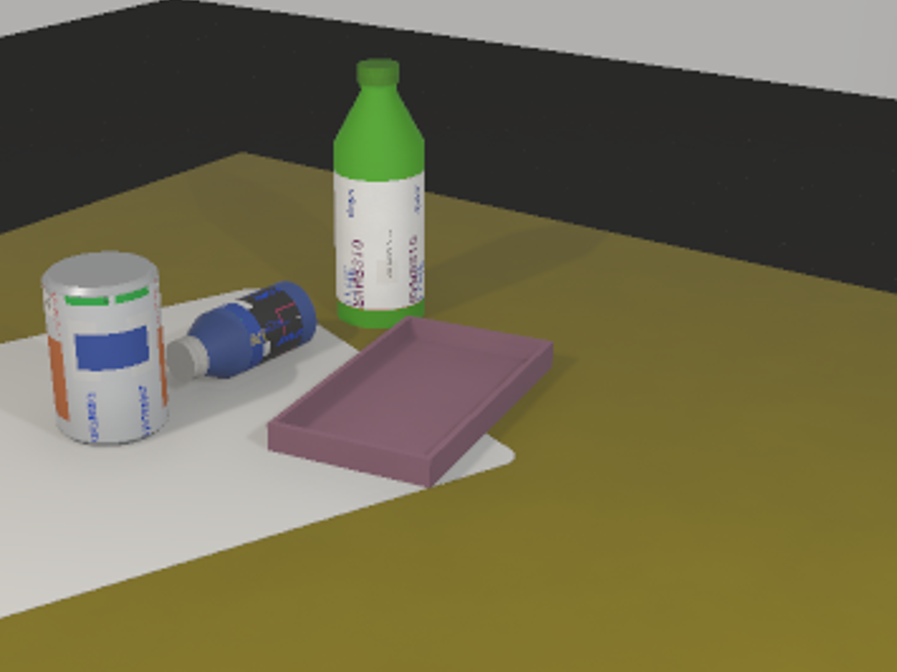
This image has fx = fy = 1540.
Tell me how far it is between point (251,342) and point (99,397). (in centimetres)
13.6 cm
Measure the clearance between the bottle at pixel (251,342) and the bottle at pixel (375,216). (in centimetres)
5.6 cm
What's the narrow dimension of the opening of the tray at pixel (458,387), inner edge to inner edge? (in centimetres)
10.6 cm
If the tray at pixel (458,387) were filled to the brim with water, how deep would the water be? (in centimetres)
1.5 cm
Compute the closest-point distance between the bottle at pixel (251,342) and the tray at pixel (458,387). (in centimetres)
4.9 cm
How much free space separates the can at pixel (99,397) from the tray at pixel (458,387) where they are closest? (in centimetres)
7.6 cm
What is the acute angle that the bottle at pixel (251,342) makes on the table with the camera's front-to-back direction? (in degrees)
37°
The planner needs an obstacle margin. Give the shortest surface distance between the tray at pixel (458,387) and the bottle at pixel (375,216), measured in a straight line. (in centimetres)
2.5 cm
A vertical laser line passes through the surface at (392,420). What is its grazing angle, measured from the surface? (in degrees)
90°
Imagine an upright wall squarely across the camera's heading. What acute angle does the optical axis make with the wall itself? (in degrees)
67°
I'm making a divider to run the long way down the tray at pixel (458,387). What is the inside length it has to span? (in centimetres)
19.3 cm
